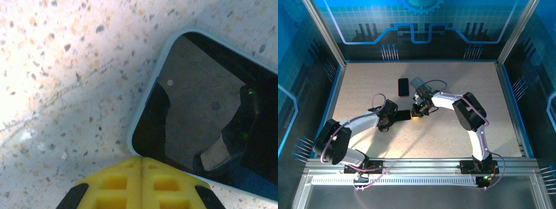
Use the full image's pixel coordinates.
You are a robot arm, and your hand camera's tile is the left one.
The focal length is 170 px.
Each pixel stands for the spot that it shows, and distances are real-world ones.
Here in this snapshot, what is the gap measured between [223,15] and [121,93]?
0.071 meters

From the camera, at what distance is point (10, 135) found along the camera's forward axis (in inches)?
3.47

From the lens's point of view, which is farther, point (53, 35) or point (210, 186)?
point (210, 186)

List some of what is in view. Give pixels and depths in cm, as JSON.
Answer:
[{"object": "counter", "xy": [65, 65], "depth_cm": 8.6}, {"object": "phone", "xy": [208, 121], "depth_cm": 10.3}]

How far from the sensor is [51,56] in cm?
8.4

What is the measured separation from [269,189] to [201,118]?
76 mm

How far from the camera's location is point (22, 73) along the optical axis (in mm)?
84

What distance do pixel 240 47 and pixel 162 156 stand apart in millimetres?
79

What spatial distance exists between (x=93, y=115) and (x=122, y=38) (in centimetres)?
4.4

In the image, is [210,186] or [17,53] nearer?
[17,53]

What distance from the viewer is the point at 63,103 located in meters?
0.089

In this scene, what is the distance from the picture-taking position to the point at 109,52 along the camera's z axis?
0.289 ft

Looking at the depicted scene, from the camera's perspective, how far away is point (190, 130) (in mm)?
103

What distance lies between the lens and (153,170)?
0.074 m

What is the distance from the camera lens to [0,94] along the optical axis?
84mm

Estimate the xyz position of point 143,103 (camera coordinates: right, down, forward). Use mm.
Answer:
(2, 0, 95)

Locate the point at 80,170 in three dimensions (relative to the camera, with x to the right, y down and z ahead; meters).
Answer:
(-0.034, 0.038, 0.097)
